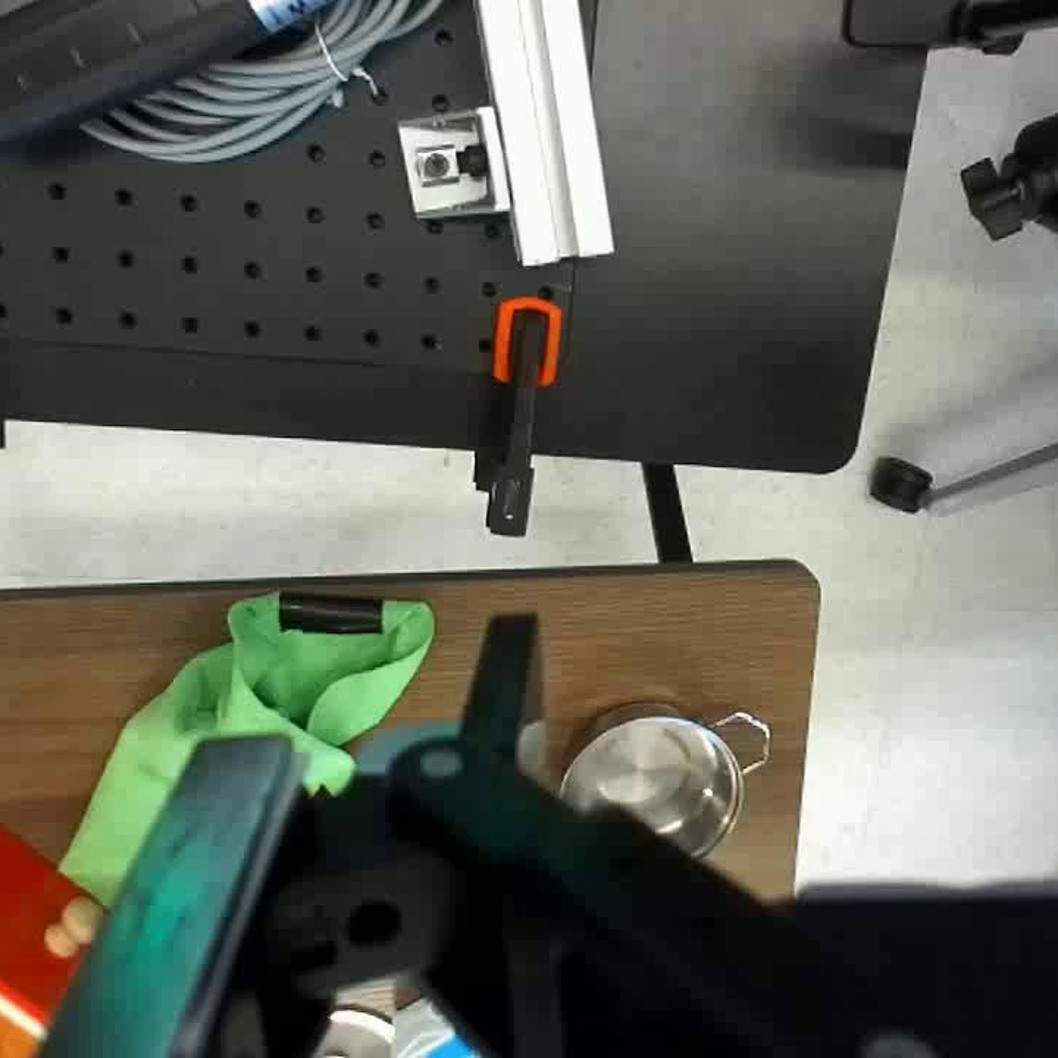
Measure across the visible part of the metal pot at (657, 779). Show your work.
Physical span ~ 8.9 cm
Edges: (589, 731), (742, 793)
Apparent span = sqrt((742 - 589)**2 + (793 - 731)**2) = 165 px
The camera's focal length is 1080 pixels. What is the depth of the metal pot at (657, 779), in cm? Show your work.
Depth = focal length * physical span / apparent span = 1080 * 8.9 / 165 = 58.3 cm
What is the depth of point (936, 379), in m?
1.291
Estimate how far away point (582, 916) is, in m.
0.089
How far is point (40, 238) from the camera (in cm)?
45.5
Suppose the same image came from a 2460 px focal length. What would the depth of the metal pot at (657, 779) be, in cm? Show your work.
Depth = focal length * physical span / apparent span = 2460 * 8.9 / 165 = 132.7 cm
